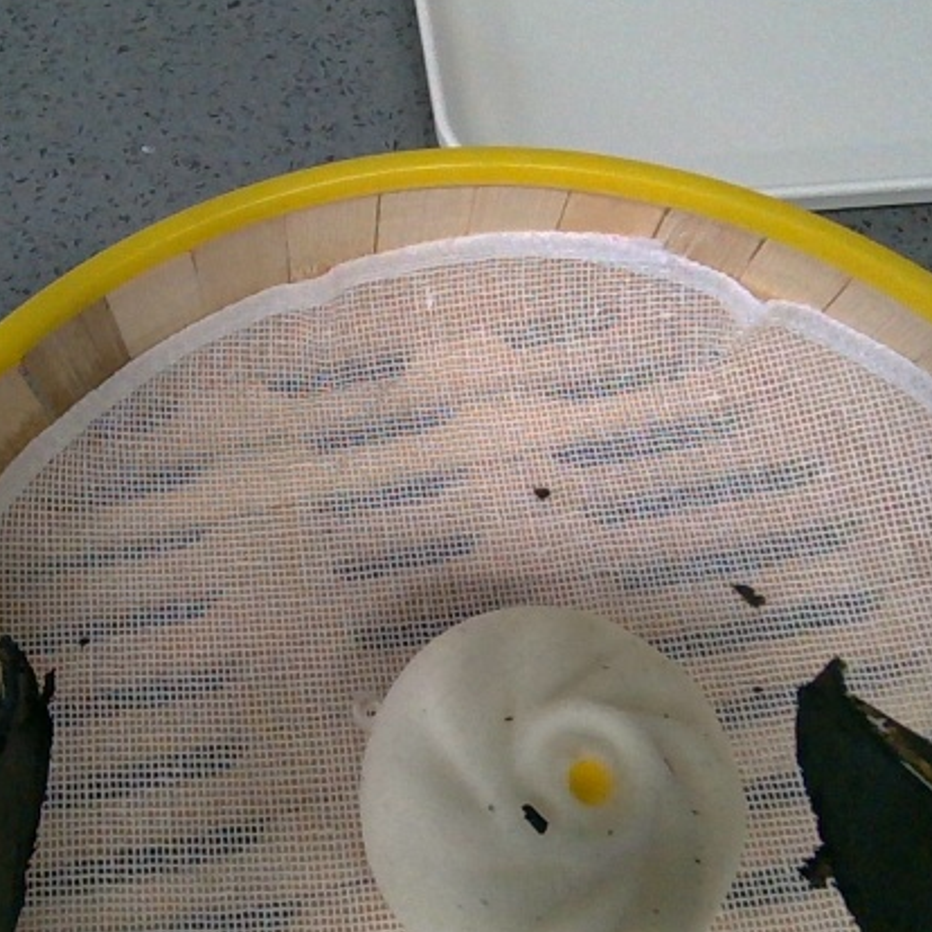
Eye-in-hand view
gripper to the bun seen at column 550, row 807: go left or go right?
right
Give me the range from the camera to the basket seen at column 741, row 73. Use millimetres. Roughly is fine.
252
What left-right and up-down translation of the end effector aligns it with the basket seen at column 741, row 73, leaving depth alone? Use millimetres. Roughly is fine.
right 107, up 54
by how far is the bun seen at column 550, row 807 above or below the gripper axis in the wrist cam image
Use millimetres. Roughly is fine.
down 20
